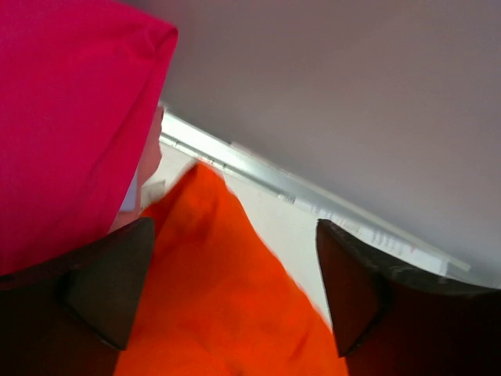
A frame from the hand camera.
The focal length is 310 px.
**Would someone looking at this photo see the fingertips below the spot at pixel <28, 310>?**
no

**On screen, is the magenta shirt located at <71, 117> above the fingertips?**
yes

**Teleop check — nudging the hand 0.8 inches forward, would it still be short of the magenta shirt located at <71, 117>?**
yes

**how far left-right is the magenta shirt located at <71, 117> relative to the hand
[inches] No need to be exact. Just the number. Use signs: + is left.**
+3

